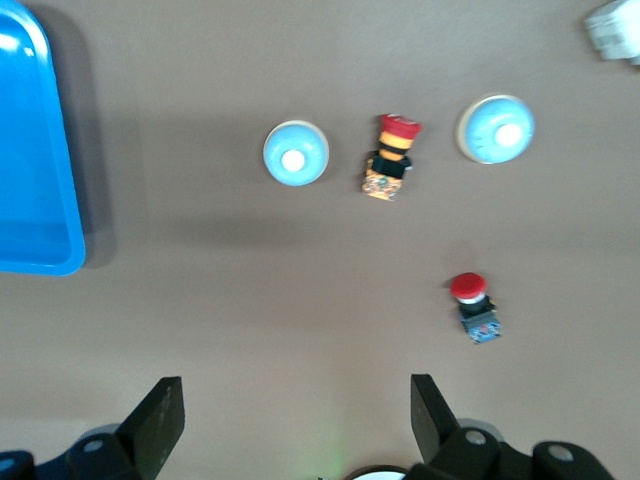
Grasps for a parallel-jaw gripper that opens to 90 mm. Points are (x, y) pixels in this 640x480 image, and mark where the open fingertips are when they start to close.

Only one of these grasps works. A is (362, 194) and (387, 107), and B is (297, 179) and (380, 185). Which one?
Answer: A

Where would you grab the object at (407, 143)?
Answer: [[360, 150], [417, 163]]

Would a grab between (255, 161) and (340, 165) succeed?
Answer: Yes

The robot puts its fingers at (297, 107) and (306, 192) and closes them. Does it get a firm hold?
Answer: Yes

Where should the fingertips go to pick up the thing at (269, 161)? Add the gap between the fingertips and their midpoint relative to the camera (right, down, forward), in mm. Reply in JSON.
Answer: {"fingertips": [[259, 131], [333, 171]], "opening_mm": 81, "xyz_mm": [-25, -88, 378]}

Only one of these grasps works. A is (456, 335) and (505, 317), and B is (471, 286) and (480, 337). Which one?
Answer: A

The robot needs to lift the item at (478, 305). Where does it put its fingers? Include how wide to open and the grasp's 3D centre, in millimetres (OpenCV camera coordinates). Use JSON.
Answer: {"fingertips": [[448, 313], [499, 296]], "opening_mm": 59, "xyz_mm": [174, 73, 444]}

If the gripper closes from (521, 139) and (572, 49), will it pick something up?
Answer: No

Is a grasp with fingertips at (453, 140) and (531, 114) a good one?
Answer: Yes

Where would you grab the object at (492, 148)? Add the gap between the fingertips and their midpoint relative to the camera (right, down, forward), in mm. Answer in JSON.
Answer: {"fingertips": [[472, 171], [511, 85]], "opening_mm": 83, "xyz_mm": [160, -106, 365]}

